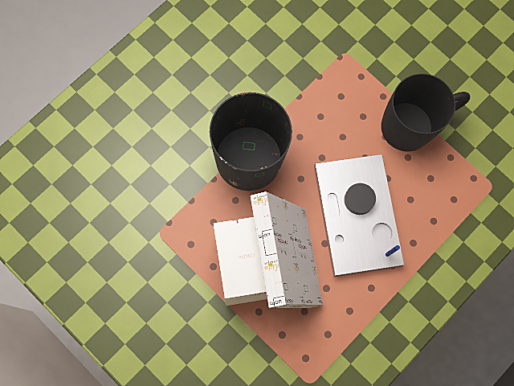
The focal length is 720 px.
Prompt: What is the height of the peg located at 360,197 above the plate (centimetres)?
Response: About 1.2cm

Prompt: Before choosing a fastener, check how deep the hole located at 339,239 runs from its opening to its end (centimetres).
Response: About 0.8cm

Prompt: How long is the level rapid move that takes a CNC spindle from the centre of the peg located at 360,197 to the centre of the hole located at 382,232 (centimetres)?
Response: About 5.2cm

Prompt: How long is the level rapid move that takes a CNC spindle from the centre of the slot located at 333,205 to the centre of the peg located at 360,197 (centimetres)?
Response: About 3.5cm

